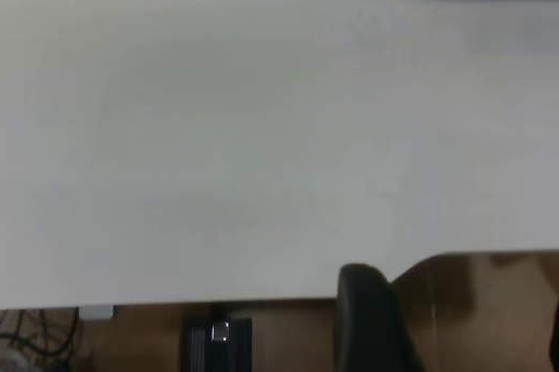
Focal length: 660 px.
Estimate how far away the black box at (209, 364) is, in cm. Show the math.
Physical size ≈ 12.3 cm
Edge pixels: (181, 364), (251, 364)
Size in pixels = 251 - 181 = 70 px
Depth = focal length × physical size / size in pixels = 660 × 12.3 / 70 = 116.0 cm
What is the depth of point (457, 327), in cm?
121.1
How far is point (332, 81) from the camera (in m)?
0.43
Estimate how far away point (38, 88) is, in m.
0.43
